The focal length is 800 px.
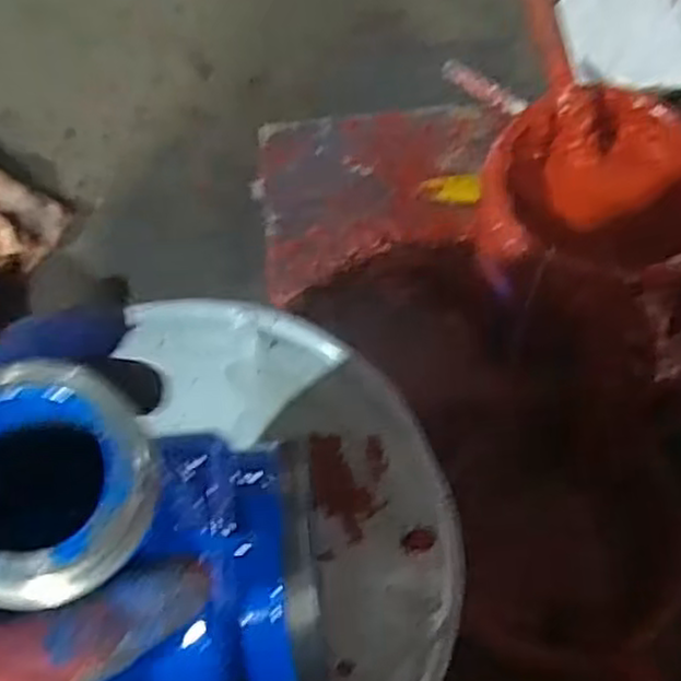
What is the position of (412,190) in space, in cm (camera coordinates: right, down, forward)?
(5.7, -11.2, 68.1)

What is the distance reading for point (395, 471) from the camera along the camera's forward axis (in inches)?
16.59

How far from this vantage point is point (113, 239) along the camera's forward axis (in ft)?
2.93

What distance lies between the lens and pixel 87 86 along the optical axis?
963 mm

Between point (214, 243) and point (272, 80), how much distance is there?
198 millimetres

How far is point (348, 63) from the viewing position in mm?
960

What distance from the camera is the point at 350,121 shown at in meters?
0.71

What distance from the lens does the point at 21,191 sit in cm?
87.5

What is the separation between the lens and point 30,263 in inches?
33.43

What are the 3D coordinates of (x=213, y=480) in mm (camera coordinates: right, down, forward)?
(-44, 50, 272)

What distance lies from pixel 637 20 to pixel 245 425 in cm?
63.4

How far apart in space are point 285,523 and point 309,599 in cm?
2.7

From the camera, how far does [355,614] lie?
0.39 metres

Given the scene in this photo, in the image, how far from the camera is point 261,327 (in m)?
0.46

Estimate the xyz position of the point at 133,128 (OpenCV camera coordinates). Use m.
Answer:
(-0.232, -0.224, 0.945)
